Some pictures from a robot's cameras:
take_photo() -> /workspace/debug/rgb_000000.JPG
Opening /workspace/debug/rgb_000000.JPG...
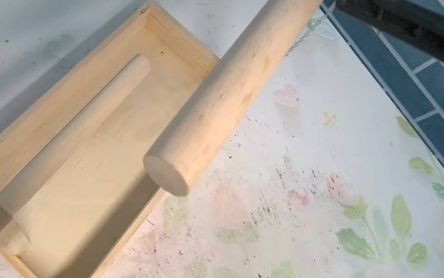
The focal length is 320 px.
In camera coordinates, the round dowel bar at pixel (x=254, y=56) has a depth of 4.8 inches.
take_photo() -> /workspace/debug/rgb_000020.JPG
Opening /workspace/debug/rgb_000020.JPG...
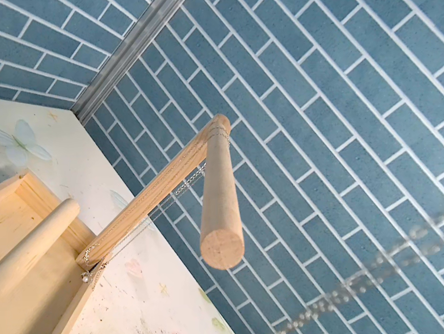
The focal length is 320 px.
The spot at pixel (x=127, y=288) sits 17.1 inches from the camera.
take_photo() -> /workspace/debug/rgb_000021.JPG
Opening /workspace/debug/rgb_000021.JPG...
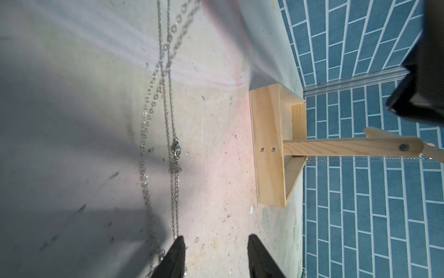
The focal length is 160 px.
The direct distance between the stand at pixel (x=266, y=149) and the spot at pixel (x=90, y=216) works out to 7.4 inches.
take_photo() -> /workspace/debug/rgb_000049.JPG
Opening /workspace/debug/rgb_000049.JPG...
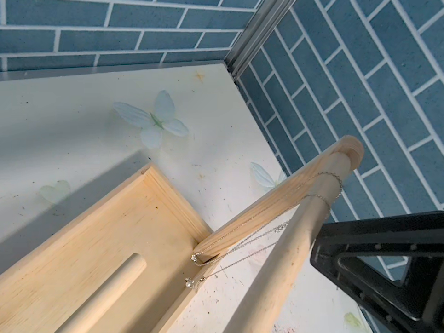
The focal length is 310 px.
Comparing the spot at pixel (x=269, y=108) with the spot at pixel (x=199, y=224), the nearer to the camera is the spot at pixel (x=199, y=224).
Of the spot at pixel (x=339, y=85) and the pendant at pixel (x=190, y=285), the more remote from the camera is the spot at pixel (x=339, y=85).
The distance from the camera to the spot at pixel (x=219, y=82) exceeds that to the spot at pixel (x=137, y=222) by 8.6 inches.
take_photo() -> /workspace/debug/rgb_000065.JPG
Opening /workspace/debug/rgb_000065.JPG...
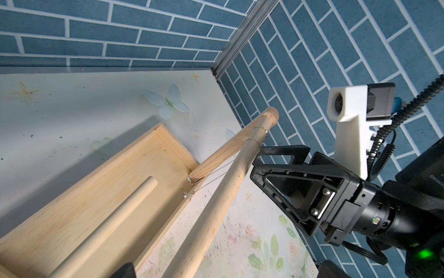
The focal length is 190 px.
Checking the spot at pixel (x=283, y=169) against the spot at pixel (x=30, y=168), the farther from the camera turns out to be the spot at pixel (x=30, y=168).
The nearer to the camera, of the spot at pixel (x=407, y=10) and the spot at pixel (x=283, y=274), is the spot at pixel (x=407, y=10).
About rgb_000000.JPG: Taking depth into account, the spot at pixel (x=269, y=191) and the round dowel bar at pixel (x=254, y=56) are 11.9 inches apart.
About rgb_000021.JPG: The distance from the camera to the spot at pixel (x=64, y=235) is 2.4 inches.
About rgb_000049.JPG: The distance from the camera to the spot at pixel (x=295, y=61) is 23.9 inches.
